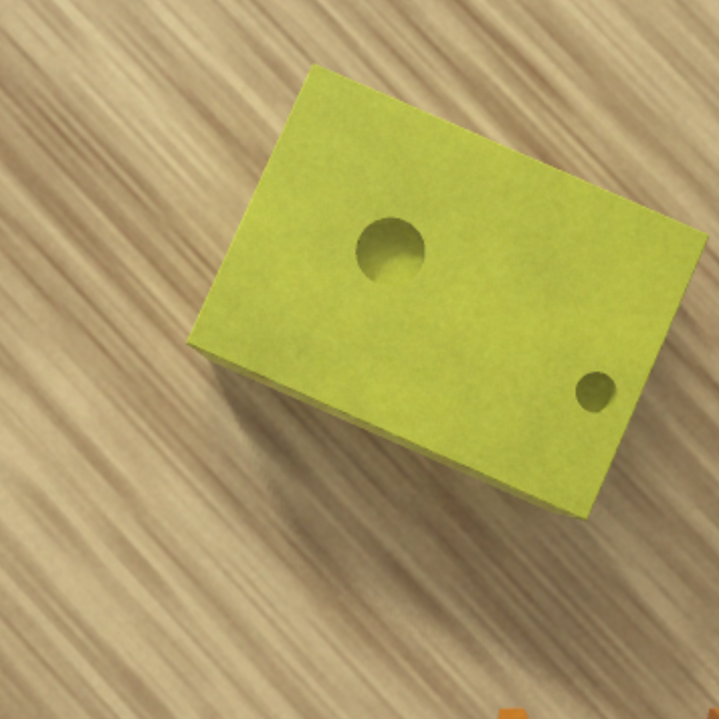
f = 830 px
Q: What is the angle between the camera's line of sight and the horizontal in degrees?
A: 83
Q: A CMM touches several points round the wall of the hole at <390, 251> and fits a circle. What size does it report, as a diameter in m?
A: 0.02
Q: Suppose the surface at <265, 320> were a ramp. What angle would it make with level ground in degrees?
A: 0
